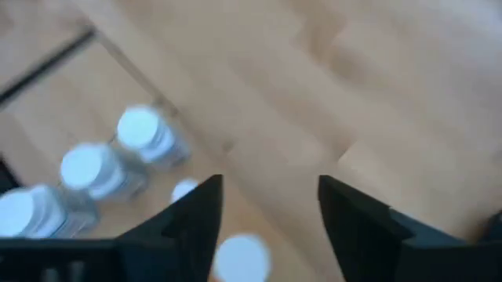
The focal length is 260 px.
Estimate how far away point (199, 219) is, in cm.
7.1
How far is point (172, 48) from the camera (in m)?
0.404
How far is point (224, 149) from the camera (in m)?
0.356
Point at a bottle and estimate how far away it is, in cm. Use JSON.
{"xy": [98, 171], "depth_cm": 22.7}
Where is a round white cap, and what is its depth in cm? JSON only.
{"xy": [187, 182], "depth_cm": 24.4}
